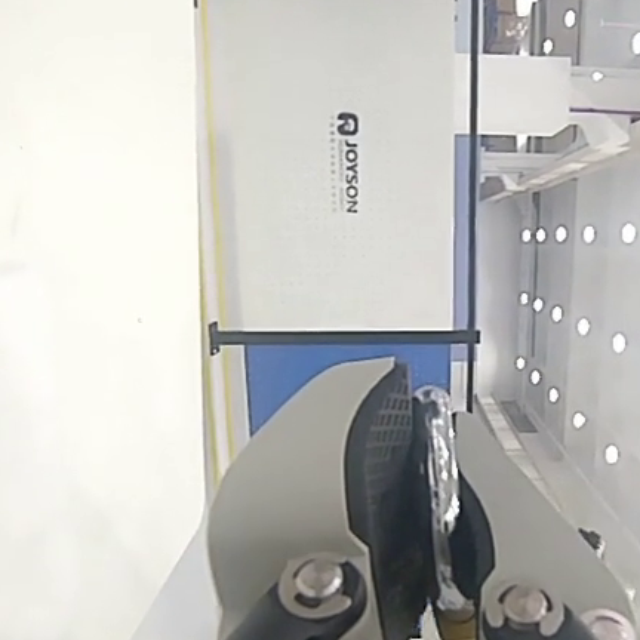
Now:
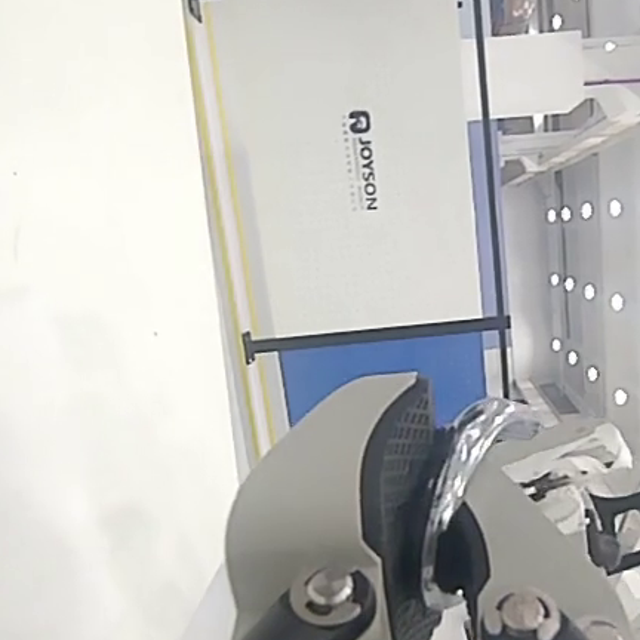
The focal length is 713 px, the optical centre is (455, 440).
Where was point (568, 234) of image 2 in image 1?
[541, 256]
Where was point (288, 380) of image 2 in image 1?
[251, 375]
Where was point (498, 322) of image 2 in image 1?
[467, 335]
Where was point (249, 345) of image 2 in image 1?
[215, 337]
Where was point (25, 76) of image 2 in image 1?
[40, 51]
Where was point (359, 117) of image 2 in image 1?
[347, 119]
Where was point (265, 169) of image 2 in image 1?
[248, 161]
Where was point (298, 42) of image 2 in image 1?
[293, 38]
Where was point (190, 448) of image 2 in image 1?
[162, 438]
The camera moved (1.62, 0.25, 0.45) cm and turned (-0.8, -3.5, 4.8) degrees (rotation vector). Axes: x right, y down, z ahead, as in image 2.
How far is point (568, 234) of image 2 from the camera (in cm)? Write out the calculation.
Same point in image 1: (541, 256)
Lens distortion: small
Corrected for the turn = (541, 256) rotated by (0.8, 3.5, -4.8) degrees = (570, 235)
Parallax in x = 570 - 568 = 2 px, too small to triangulate
Estimated depth ≈ 813.8 cm
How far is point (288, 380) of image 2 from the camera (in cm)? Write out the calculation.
Same point in image 1: (251, 375)
Lens distortion: small
Corrected for the turn = (251, 375) rotated by (0.8, 3.5, -4.8) degrees = (292, 381)
Parallax in x = 292 - 288 = 4 px, too small to triangulate
Estimated depth ≈ 318.4 cm
